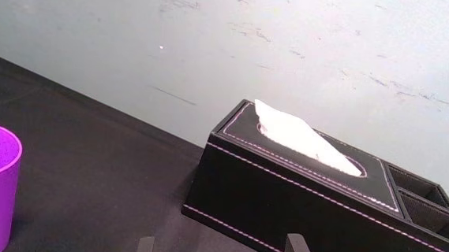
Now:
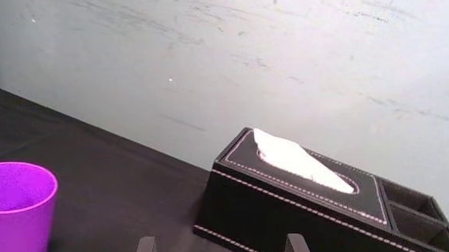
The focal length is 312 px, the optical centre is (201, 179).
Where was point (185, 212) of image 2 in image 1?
[174, 189]
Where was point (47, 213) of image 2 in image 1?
[10, 183]
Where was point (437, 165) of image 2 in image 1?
[434, 153]
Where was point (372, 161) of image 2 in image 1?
[369, 146]
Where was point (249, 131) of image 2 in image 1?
[248, 103]
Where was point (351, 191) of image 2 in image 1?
[359, 174]
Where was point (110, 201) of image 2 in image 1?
[89, 173]
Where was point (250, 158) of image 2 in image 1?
[250, 132]
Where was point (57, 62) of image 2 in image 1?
[36, 20]
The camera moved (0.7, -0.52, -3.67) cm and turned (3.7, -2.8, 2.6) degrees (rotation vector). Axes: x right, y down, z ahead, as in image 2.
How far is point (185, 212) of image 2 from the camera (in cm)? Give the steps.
Same point in image 1: (174, 189)
Lens distortion: small
With the camera's turn undone = (174, 189) rotated by (-3.7, 2.8, -2.6) degrees = (190, 210)
Parallax in x = 190 - 185 = 5 px, too small to triangulate
Estimated depth ≈ 37.8 cm
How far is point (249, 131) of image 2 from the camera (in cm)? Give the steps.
Same point in image 1: (248, 103)
Lens distortion: small
With the camera's turn undone = (248, 103) rotated by (-3.7, 2.8, -2.6) degrees = (260, 121)
Parallax in x = 260 - 249 = 11 px
Pixels from centre = 260 - 201 = 59 px
Depth = (focal length × move right - pixels from centre × move ahead) / parallax = (312 × 0.7 - 59 × (-3.67)) / 11 = (218.4 - (-216.53)) / 11 = 434.93 / 11 = 39.5 cm
